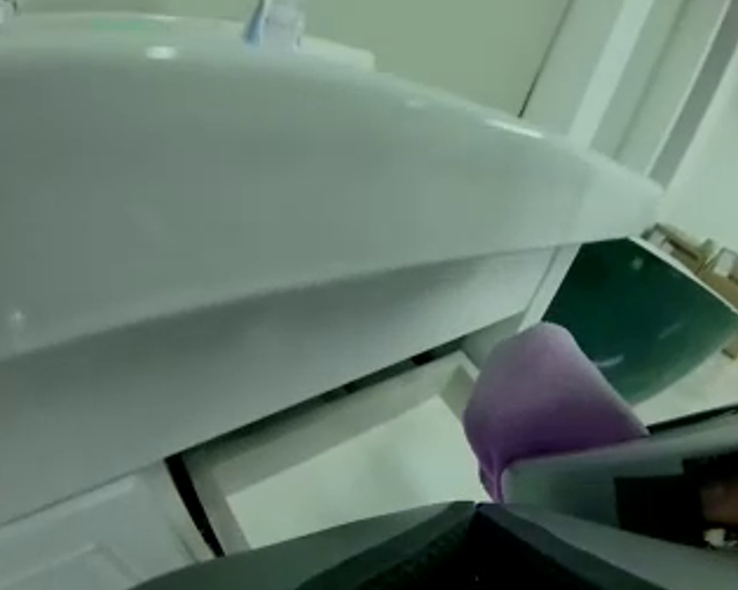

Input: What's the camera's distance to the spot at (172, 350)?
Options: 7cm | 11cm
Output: 11cm
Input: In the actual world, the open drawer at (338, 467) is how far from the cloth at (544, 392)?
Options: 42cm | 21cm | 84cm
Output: 21cm
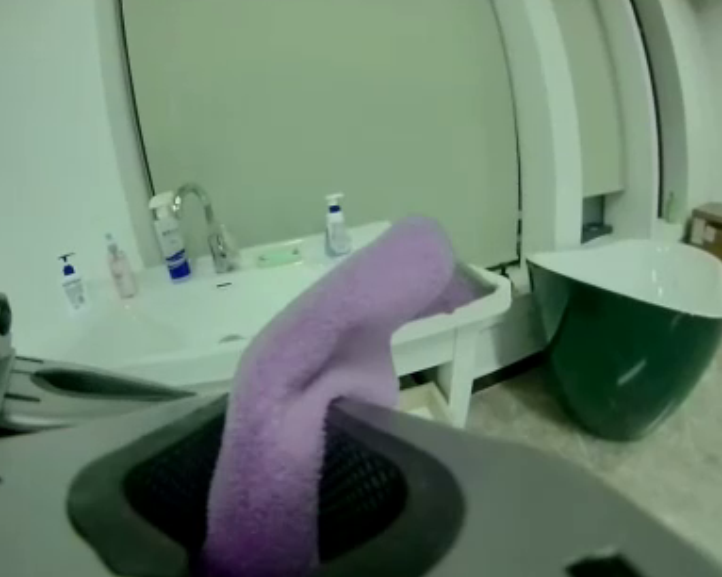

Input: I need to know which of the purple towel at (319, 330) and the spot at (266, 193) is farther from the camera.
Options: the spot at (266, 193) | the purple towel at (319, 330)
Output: the spot at (266, 193)
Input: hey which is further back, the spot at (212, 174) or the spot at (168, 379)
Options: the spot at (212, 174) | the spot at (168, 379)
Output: the spot at (212, 174)
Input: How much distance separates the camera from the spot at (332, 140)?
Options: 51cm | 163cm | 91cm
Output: 91cm
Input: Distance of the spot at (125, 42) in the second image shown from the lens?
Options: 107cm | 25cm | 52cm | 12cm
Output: 52cm
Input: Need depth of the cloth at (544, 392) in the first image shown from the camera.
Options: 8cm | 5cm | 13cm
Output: 13cm
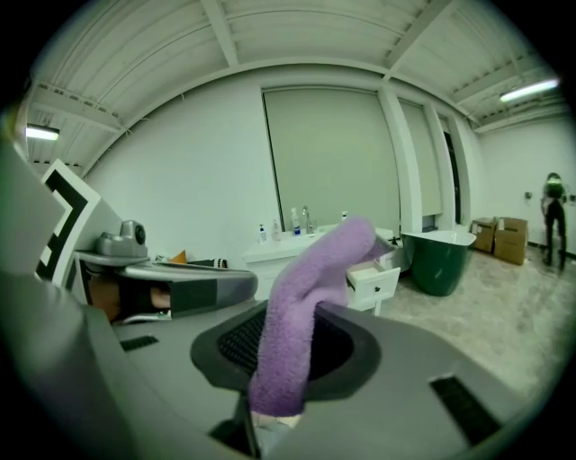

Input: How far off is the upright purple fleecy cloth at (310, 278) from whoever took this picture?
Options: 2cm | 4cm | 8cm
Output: 8cm
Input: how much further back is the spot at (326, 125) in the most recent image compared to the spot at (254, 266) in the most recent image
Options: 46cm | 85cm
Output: 46cm
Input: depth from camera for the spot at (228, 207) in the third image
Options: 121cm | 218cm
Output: 121cm
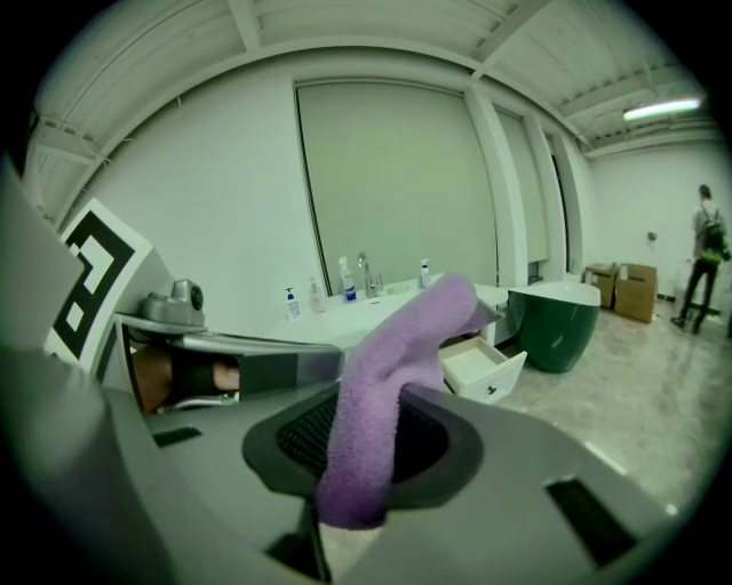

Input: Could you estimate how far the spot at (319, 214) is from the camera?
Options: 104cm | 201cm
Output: 104cm
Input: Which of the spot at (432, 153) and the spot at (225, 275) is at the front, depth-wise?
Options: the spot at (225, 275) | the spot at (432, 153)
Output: the spot at (225, 275)
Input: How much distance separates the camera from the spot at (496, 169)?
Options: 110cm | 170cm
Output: 110cm
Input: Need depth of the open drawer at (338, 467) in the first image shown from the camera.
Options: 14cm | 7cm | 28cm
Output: 28cm
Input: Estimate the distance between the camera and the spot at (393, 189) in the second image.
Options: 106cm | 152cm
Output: 106cm
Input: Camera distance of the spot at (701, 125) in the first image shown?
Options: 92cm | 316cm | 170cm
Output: 170cm
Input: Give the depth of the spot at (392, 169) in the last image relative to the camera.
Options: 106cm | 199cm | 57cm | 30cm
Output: 106cm
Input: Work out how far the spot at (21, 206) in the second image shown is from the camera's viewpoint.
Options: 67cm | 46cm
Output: 46cm
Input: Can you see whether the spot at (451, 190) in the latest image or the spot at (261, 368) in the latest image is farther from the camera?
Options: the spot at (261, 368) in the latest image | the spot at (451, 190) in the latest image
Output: the spot at (451, 190) in the latest image
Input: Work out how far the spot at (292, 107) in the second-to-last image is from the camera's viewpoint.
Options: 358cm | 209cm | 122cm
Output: 122cm
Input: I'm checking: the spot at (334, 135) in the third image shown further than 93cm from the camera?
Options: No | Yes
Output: Yes
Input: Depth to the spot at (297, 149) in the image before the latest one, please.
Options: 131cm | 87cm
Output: 131cm
